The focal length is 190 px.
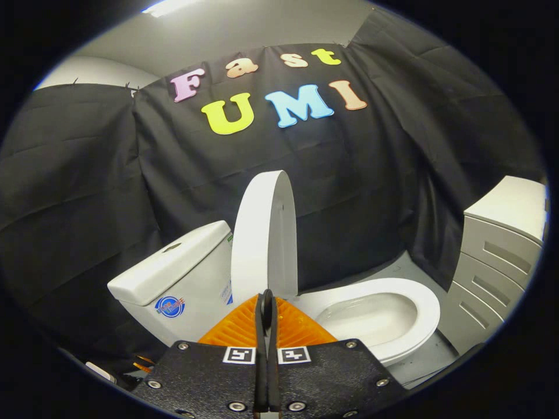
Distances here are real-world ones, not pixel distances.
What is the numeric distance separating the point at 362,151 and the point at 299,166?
44.6cm

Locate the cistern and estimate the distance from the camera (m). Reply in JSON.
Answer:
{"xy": [172, 274], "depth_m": 0.251}

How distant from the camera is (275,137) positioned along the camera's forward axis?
1071 millimetres

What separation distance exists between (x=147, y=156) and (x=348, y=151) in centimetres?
126.9

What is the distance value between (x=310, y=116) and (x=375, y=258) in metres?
1.166

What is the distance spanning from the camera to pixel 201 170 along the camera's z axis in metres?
1.042

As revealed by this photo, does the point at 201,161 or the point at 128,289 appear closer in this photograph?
the point at 128,289

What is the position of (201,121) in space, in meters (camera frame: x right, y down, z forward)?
(-0.492, -0.651, 1.028)

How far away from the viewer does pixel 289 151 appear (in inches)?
42.38

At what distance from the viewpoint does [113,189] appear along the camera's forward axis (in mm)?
749

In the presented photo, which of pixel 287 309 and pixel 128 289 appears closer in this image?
pixel 287 309

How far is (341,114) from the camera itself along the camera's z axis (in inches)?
42.33

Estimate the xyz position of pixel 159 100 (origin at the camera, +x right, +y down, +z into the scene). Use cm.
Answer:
(-85.5, -92.4, 95.5)

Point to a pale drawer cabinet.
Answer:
[498,256]

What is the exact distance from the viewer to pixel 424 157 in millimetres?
867

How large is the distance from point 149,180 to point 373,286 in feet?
4.034

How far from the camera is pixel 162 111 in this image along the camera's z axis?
3.183 feet

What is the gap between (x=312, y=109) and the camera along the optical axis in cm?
106.8
